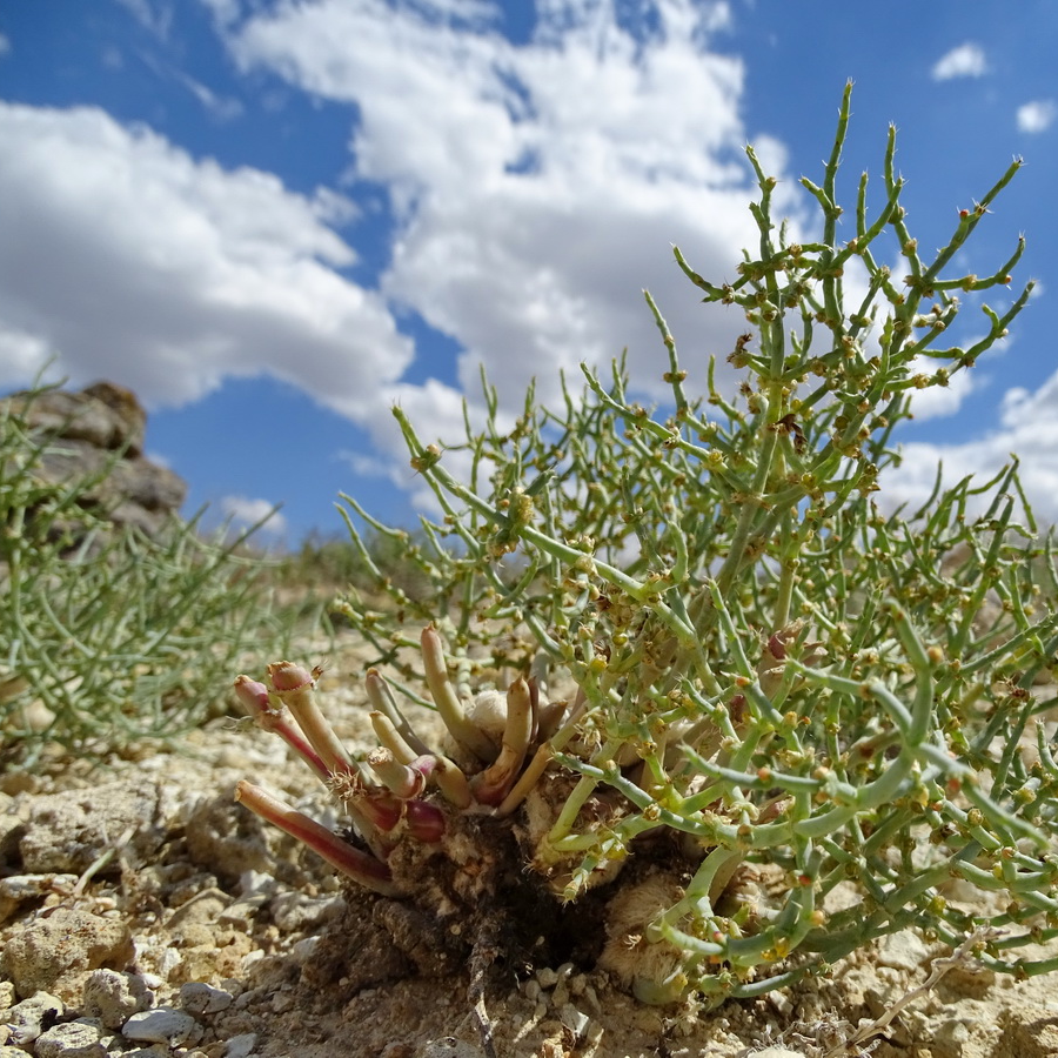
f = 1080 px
Camera-to-small stone at (86, 825) range?
a. 30.9 cm b. 14.7 cm
Answer: a.
Guess the length of the small stone at (86, 825).
a. 4.2 cm b. 19.7 cm c. 9.0 cm
Answer: a.
The length of the pink-tipped shoot at (319, 839) is what?
a. 4.6 cm b. 3.2 cm
Answer: a.
From this vantage point, how far off is the pink-tipped shoot at (319, 839)?
a. 24.8 cm b. 16.4 cm c. 10.9 cm
Answer: a.
The small stone at (86, 825) from the pink-tipped shoot at (319, 839), distance?
a. 20.6 cm b. 5.5 cm c. 2.8 cm d. 10.6 cm
Answer: d.
